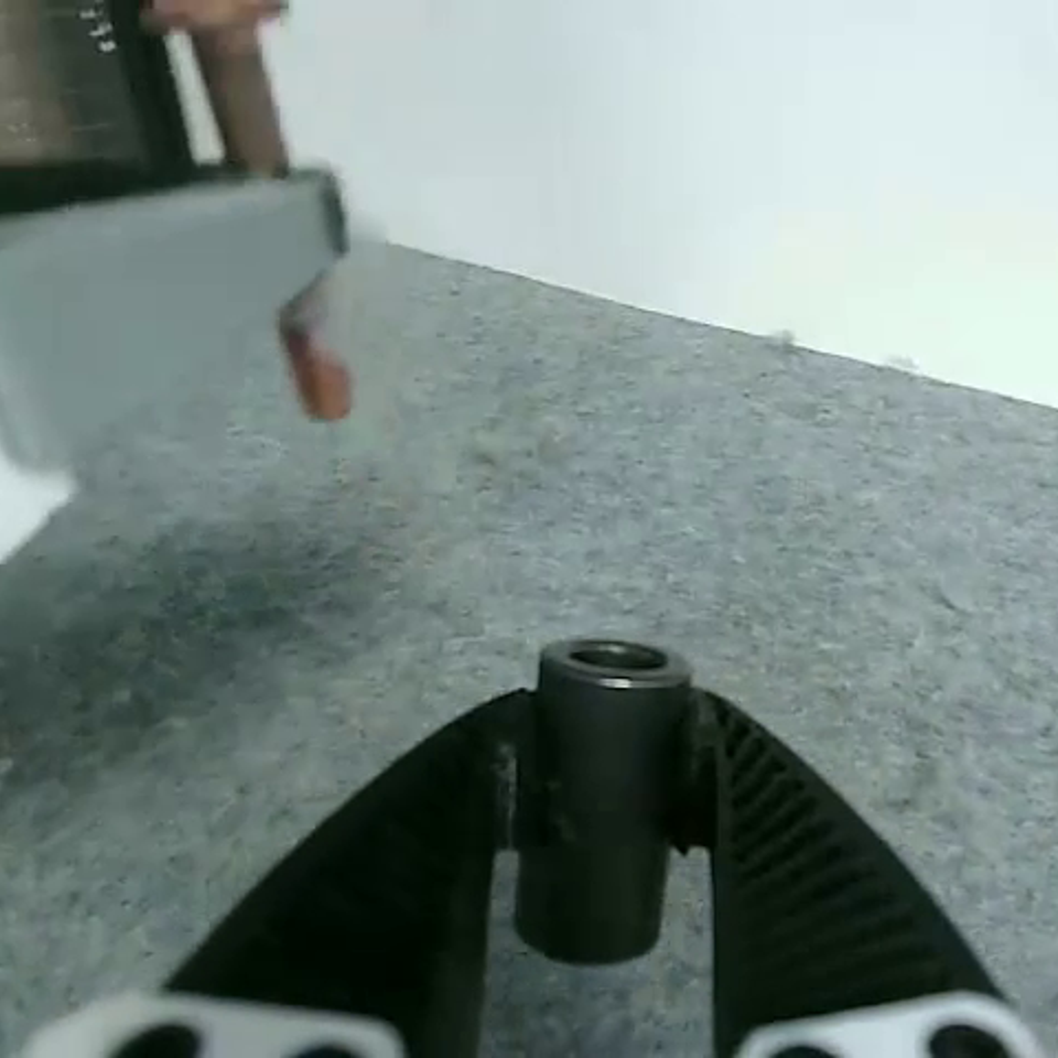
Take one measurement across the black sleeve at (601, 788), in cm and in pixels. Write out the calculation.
Real size ≈ 4.1 cm
Endpoints: (584, 965), (616, 640)
Apparent size = √((616 − 584)² + (965 − 640)²) = 327 px
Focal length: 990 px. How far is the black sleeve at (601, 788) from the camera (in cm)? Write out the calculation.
Distance from the camera = focal length × real size / apparent size = 990 × 4.1 / 327 = 12.4 cm
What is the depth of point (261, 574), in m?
0.339
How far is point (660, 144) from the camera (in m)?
0.493
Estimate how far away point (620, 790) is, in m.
0.120
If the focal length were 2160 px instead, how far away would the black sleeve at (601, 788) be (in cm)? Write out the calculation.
Distance from the camera = focal length × real size / apparent size = 2160 × 4.1 / 327 = 27.1 cm
